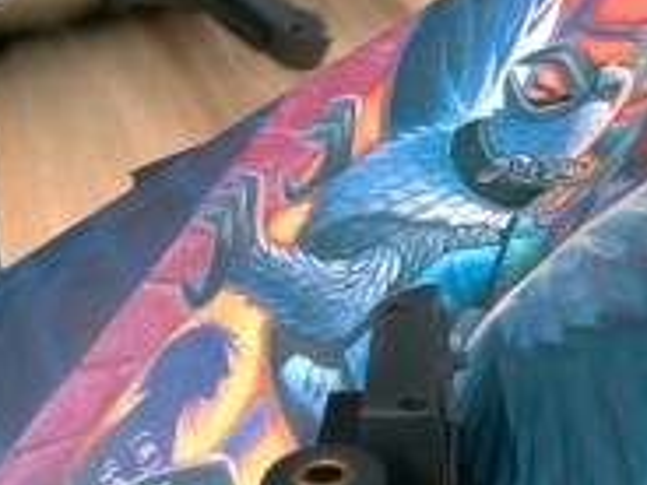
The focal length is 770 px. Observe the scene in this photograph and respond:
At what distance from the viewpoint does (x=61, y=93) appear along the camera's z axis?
36.0 cm

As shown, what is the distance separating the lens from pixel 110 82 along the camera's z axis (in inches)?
13.80

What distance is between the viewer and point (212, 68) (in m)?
0.329

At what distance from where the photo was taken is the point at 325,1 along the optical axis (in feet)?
1.081

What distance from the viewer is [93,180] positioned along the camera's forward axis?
0.312 metres

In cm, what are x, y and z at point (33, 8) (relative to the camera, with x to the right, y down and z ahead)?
(-14.3, -11.7, 42.0)

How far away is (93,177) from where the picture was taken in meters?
0.315

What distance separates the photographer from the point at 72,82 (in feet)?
1.188

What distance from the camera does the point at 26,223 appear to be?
1.021ft

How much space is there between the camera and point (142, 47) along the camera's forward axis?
35.9cm

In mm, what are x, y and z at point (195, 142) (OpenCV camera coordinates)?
(-47, -37, 304)
